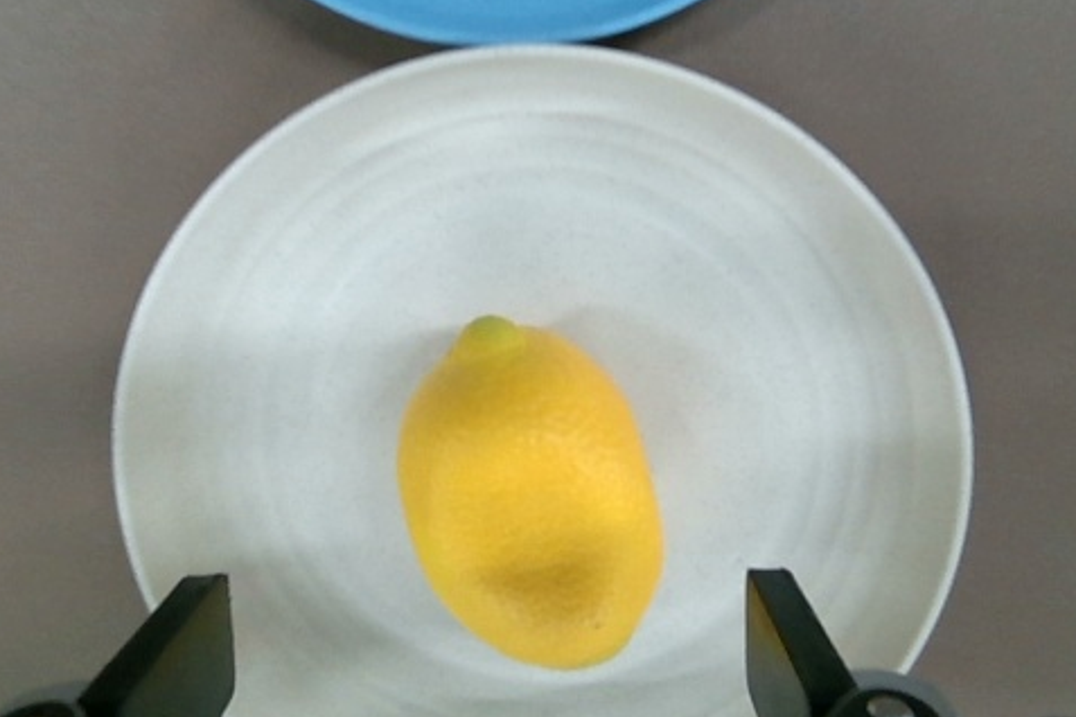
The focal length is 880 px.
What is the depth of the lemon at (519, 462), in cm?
20.7
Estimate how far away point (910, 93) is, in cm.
24.1
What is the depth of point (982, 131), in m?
0.24
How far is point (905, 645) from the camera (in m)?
0.23
